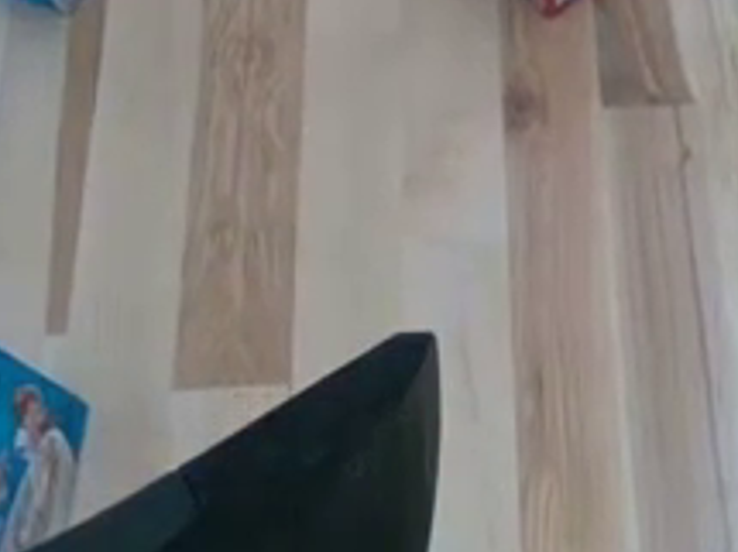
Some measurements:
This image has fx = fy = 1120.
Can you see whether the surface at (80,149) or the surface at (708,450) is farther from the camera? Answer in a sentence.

The more distant is the surface at (80,149).

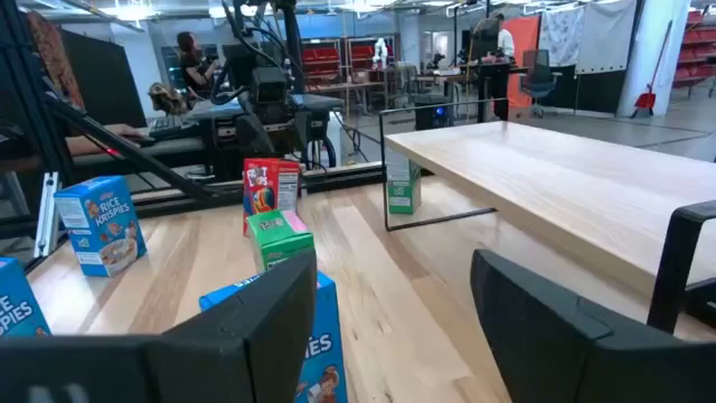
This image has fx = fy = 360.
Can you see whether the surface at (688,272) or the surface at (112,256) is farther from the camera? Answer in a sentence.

The more distant is the surface at (112,256).

